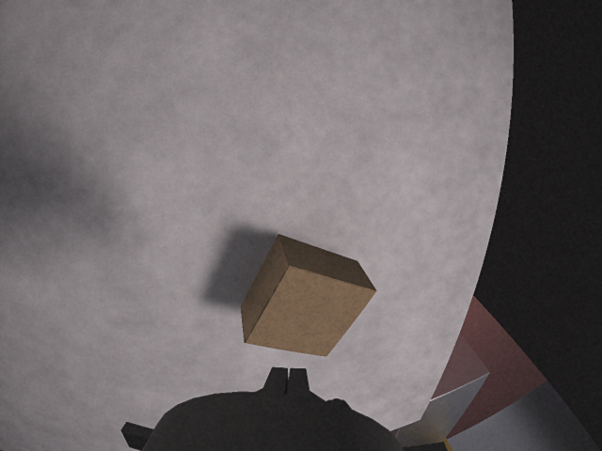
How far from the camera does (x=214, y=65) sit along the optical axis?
154mm

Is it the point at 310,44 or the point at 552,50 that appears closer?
the point at 310,44

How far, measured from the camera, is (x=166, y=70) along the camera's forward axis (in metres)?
0.148

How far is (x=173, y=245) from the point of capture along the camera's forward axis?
0.657ft

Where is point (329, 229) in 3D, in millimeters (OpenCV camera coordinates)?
(21, 3, 221)

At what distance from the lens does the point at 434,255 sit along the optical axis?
0.258m

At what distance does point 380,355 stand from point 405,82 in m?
0.274

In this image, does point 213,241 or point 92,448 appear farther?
point 92,448

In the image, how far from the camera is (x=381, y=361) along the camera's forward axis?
0.320m

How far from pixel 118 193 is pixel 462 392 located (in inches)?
57.27

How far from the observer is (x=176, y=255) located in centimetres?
20.4

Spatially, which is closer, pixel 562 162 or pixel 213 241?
pixel 213 241

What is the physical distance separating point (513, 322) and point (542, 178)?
0.347 m

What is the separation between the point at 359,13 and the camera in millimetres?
154

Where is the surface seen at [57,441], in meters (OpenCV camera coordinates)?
(-0.403, 0.358, 0.306)

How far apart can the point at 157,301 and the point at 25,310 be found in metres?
0.142

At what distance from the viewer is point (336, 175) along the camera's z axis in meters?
0.202
